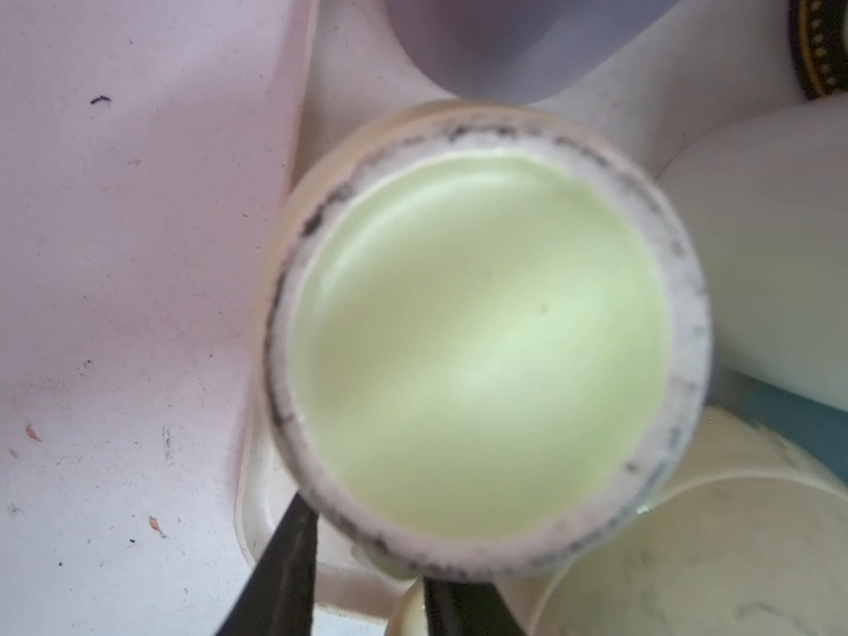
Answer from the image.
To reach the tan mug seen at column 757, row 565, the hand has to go right.
